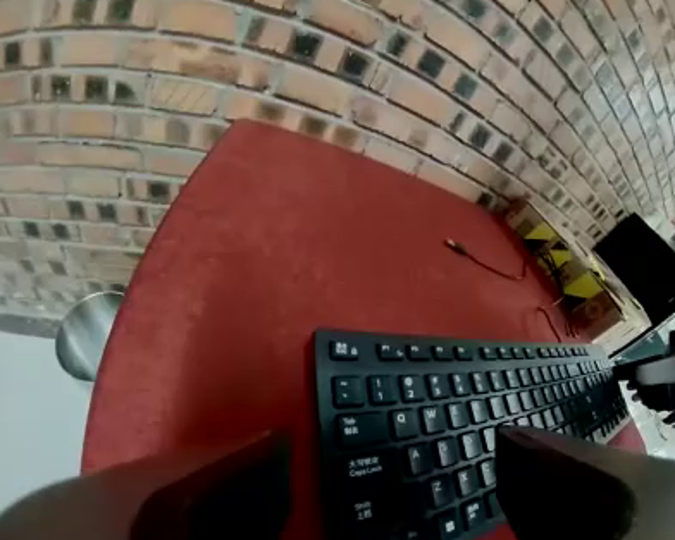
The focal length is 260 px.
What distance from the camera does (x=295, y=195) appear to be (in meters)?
0.281

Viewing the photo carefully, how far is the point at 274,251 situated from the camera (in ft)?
0.689

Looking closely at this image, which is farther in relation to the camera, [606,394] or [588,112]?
[588,112]

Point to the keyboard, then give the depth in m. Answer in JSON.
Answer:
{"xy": [453, 432], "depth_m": 0.120}

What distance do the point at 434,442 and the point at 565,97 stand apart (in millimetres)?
680

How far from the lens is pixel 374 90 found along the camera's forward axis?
39.1 centimetres

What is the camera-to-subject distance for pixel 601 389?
19.5 cm

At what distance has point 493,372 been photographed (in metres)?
0.155

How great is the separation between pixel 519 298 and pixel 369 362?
0.293m

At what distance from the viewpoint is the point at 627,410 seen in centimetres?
19.3

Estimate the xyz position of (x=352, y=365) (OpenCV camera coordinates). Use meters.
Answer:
(0.007, 0.050, 0.132)

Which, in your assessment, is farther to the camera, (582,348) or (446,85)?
(446,85)

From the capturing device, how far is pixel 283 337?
0.519 ft

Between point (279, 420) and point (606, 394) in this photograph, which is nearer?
point (279, 420)

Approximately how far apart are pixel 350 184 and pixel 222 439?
0.319m

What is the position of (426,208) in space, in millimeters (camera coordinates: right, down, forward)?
(137, -100, 394)

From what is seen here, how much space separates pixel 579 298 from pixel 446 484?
50.4cm

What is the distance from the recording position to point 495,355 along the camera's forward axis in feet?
0.544
